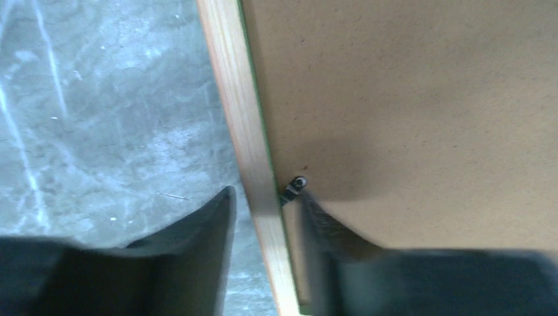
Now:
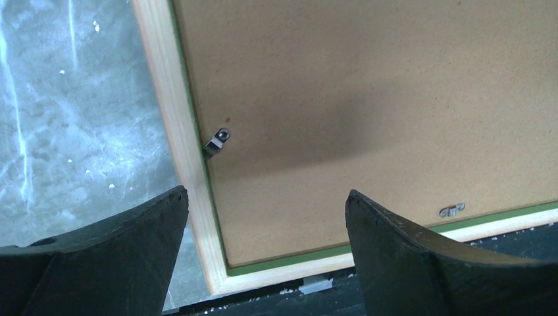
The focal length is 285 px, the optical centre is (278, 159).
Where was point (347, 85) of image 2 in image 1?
[358, 128]
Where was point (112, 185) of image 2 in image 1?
[113, 219]
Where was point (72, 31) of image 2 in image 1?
[56, 81]
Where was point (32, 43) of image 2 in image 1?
[24, 93]
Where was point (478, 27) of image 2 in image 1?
out of view
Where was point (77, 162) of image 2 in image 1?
[81, 197]
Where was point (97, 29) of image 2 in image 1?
[79, 77]
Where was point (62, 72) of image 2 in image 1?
[54, 117]
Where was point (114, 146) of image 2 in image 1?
[110, 185]
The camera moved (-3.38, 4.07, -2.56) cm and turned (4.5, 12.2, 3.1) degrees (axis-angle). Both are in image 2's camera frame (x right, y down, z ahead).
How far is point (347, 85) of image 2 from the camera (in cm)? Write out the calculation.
Match in image 1: (358, 128)
Lens distortion: small
Corrected for the turn = (358, 128) rotated by (-4.5, -12.2, -3.1) degrees = (294, 149)
Parallax in y = 149 − 85 = 64 px
Pixels from centre = 149 − 159 = -10 px
Depth = (focal length × move down − pixels from centre × move ahead) ÷ parallax = (285 × 4.07 − (-10) × (-2.56)) ÷ 64 = (1159.95 − 25.6) ÷ 64 = 1134.35 ÷ 64 = 17.7 cm
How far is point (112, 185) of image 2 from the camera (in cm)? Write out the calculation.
Match in image 1: (113, 219)
Lens distortion: small
Corrected for the turn = (113, 219) rotated by (-4.5, -12.2, -3.1) degrees = (19, 268)
Parallax in x = 19 − 112 = -93 px
Pixels from centre = 19 − 278 = -259 px
Depth = (focal length × move right − pixels from centre × move ahead) ÷ parallax = (285 × (-3.38) − (-259) × (-2.56)) ÷ (-93) = (-963.3 − 663.04) ÷ (-93) = -1626.34 ÷ (-93) = 17.5 cm
